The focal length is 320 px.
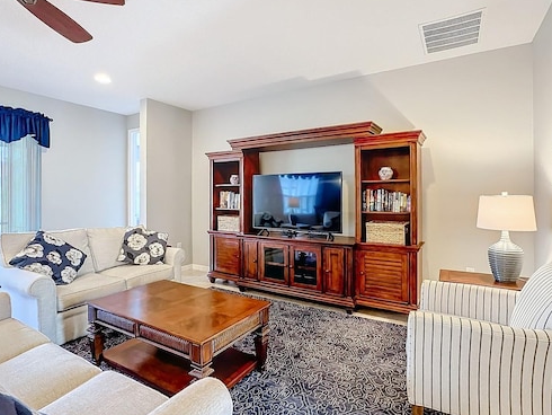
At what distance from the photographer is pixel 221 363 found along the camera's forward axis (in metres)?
2.27

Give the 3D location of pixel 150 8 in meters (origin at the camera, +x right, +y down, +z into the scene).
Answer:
(-0.94, -1.50, 2.35)

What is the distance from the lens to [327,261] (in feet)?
11.6

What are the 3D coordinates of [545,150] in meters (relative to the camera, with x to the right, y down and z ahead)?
(2.21, -0.47, 2.58)

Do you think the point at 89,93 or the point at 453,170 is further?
the point at 89,93

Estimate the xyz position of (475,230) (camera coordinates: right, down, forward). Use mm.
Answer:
(2024, 227, 3238)

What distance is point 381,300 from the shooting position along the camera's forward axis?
3.30m

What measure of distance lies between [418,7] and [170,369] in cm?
309

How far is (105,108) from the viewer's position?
5122 mm

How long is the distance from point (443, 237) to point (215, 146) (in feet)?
11.3

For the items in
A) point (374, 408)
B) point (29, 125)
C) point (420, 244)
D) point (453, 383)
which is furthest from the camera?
point (29, 125)

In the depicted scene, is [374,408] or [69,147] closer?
[374,408]

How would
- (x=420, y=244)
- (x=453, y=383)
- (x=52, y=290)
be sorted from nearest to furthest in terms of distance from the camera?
(x=453, y=383) < (x=52, y=290) < (x=420, y=244)

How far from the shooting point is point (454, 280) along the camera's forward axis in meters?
2.54

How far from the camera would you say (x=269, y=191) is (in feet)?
13.4

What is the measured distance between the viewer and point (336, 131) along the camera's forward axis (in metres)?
3.46

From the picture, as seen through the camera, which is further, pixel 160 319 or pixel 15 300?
pixel 15 300

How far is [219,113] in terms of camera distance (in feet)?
16.4

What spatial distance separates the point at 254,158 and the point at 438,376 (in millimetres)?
3377

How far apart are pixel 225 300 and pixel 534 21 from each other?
11.0ft

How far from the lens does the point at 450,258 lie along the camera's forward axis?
3.39 metres

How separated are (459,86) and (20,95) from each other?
5.34m

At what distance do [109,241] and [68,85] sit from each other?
214 cm
